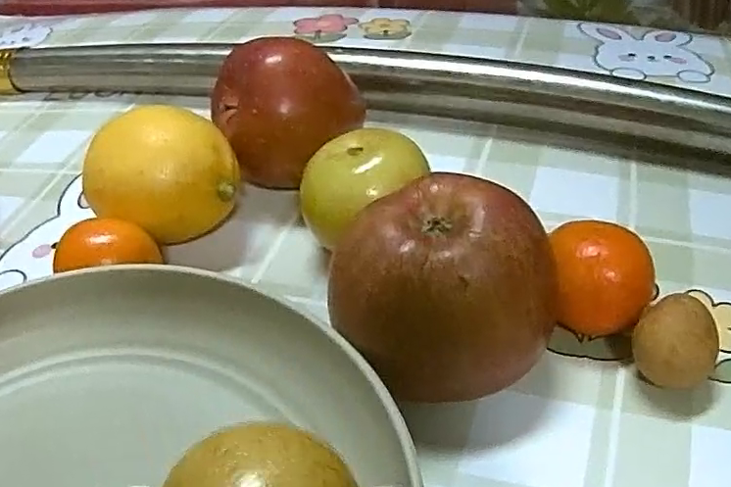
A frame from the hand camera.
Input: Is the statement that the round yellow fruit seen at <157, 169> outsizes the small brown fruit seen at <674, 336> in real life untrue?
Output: no
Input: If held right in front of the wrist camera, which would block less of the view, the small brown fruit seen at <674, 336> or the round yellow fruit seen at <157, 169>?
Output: the small brown fruit
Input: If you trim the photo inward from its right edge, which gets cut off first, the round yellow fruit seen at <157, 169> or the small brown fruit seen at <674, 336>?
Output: the small brown fruit
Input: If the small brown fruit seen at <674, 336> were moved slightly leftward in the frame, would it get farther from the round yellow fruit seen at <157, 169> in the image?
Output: no
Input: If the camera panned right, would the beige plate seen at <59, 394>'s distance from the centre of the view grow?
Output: yes
